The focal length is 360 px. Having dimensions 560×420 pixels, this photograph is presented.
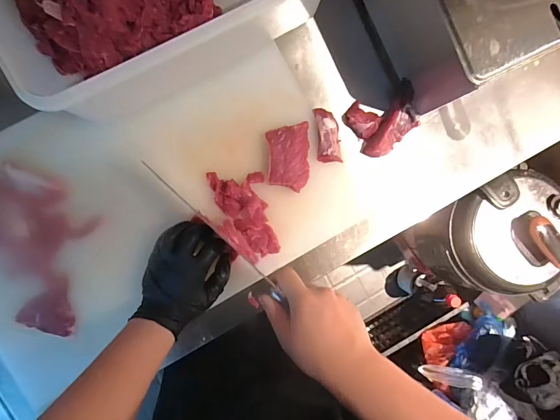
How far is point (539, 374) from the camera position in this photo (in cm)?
76.5

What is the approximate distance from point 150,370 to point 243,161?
29.1 centimetres

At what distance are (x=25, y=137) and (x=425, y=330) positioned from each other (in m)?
1.086

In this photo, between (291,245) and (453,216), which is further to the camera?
(453,216)

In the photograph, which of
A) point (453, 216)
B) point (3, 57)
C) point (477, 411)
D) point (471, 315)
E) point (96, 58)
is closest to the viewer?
point (3, 57)

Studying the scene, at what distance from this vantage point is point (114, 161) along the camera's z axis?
0.512m

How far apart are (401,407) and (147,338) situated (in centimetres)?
28.3

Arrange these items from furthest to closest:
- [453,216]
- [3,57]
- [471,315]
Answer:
1. [471,315]
2. [453,216]
3. [3,57]

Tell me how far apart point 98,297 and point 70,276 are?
0.149 feet

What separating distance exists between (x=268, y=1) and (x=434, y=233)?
0.575 meters

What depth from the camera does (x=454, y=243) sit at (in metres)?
0.740

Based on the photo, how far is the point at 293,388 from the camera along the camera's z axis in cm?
46.0

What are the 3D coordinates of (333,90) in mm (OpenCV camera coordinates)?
(81, -178, 532)

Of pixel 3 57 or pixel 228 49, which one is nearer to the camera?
pixel 3 57

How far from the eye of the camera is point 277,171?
0.501 meters

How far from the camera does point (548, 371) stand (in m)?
0.761

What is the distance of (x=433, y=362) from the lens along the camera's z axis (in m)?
1.009

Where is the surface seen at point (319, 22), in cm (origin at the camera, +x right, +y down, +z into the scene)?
(6.0, -28.2, 53.9)

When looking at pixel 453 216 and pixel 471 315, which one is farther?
pixel 471 315

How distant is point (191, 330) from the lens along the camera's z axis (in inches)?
21.13

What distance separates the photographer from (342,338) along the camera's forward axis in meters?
0.362

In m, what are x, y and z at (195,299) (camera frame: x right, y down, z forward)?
(-0.106, 0.112, 0.459)

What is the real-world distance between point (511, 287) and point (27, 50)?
2.848 feet
